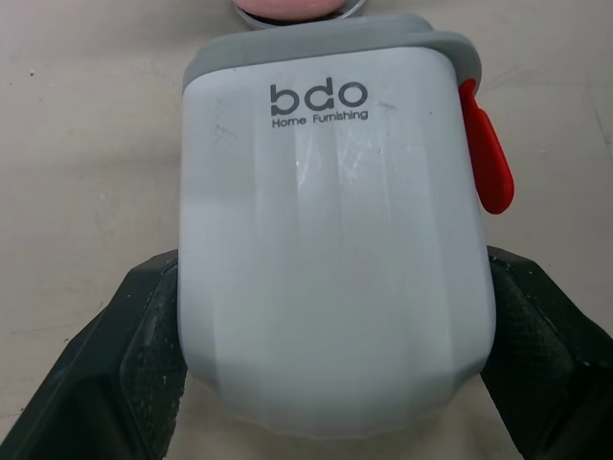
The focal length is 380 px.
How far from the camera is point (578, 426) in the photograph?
0.06 m

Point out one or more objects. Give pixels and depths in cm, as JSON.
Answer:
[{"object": "white case lid", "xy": [330, 240], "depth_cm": 6.7}, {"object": "red latch", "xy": [488, 157], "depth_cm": 8.5}]

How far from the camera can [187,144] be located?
0.08m

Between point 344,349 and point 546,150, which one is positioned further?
point 546,150

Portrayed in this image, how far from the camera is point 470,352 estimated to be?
6.2 centimetres

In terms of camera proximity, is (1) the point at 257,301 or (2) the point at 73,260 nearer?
(1) the point at 257,301

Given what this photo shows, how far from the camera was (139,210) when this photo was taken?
129 mm

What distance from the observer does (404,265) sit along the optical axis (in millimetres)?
65

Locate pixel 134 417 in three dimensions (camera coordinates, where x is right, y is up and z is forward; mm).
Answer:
(-28, -30, 59)

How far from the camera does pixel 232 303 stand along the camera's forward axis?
65 mm

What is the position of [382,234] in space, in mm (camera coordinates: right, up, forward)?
(13, -1, 67)

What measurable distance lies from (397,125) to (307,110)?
1.8 cm

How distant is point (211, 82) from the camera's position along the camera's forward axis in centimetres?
8.1

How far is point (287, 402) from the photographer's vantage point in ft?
0.20

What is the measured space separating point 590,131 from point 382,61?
86 millimetres

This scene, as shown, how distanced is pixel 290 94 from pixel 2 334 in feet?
0.39
